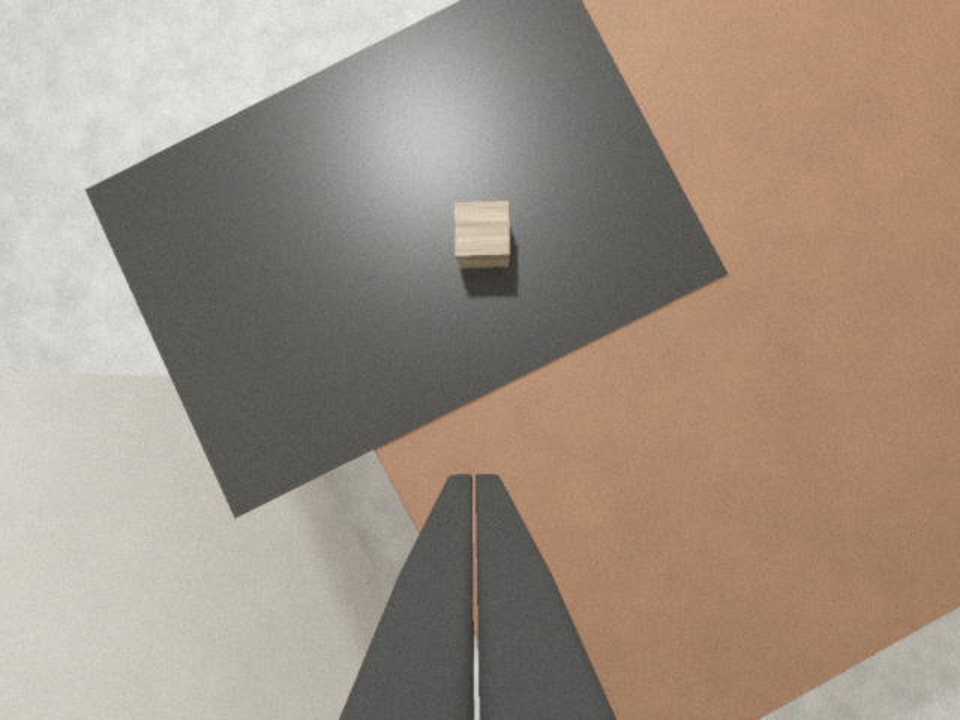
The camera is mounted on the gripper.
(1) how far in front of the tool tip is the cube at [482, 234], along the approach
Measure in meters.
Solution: Looks like 0.280 m.
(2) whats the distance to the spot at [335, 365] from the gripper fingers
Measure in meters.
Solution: About 0.315 m from the spot at [335, 365].
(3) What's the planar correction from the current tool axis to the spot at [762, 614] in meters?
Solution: 0.238 m to the right and 0.284 m down.
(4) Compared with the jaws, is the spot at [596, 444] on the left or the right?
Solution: Confirmed: right.
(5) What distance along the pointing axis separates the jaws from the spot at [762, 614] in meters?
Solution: Approximately 0.144 m.
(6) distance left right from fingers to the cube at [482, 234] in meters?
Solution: That's 0.009 m to the right.
